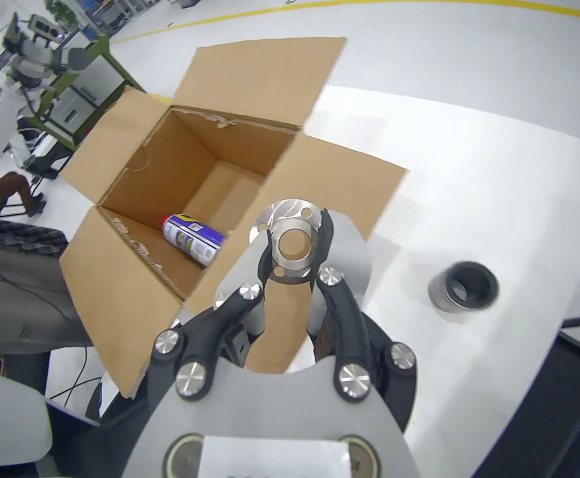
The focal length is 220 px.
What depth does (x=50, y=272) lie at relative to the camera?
67.5 centimetres

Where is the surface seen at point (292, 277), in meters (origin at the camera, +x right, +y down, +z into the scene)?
(0.006, 0.027, 0.125)

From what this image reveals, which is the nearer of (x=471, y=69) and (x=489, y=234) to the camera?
(x=489, y=234)

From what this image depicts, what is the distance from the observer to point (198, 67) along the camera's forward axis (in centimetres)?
36.7

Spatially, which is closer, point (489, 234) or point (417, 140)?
point (489, 234)

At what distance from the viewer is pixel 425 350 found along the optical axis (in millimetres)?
254

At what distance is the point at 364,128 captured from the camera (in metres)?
0.402

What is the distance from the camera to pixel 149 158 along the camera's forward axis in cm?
40.6

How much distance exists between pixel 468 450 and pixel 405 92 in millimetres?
1472

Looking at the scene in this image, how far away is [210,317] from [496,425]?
1.124 ft

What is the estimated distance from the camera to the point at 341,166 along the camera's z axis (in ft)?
0.681

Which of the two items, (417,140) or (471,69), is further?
(471,69)

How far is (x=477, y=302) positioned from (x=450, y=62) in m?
1.572

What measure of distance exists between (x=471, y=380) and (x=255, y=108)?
0.422m

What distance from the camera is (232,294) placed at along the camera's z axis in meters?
0.086

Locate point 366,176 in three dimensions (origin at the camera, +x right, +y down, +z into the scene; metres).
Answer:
(0.078, -0.051, 0.196)

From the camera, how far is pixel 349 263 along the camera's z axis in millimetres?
93
